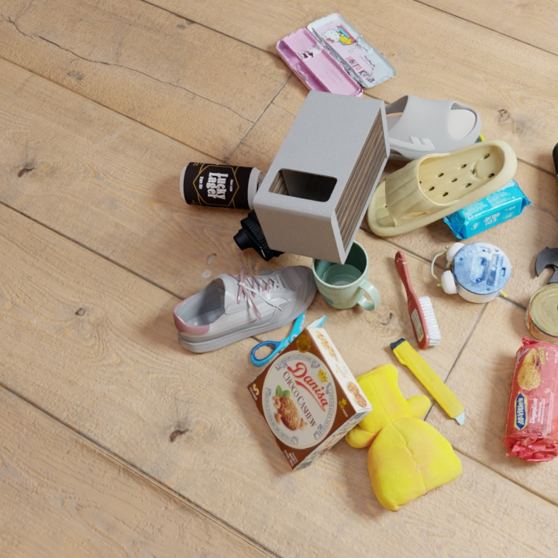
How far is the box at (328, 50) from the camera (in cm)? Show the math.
Opposite edges: (299, 29), (360, 95)
Actual size across the view ≈ 16.8 cm
Apparent size = sqrt((360 - 299)^2 + (95 - 29)^2) = 90 px
Focal length ≈ 710 px
Depth = focal length * actual size / apparent size = 710 * 16.8 / 90 = 132.5 cm
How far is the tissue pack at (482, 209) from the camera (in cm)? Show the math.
Opposite edges: (452, 232), (524, 192)
Actual size across the view ≈ 13.3 cm
Apparent size = sqrt((524 - 452)^2 + (232 - 192)^2) = 82 px
Depth = focal length * actual size / apparent size = 710 * 13.3 / 82 = 115.2 cm
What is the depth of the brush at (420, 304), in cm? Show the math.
Opposite edges: (401, 252), (430, 348)
Actual size across the view ≈ 15.6 cm
Apparent size = sqrt((430 - 401)^2 + (348 - 252)^2) = 100 px
Depth = focal length * actual size / apparent size = 710 * 15.6 / 100 = 110.8 cm
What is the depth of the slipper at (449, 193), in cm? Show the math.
Opposite edges: (366, 219), (512, 150)
Actual size across the view ≈ 25.3 cm
Apparent size = sqrt((512 - 366)^2 + (219 - 150)^2) = 161 px
Depth = focal length * actual size / apparent size = 710 * 25.3 / 161 = 111.6 cm
